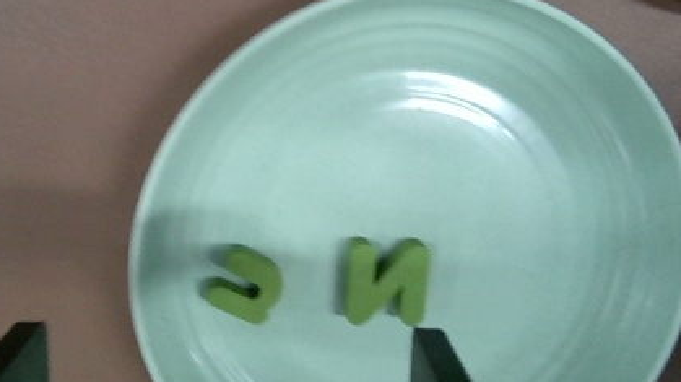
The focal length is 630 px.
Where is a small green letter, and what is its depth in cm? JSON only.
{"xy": [374, 283], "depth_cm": 23.0}
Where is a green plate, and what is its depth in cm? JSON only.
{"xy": [451, 114], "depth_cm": 22.8}
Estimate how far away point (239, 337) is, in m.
0.235
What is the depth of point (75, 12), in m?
0.219
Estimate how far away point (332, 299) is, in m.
0.237
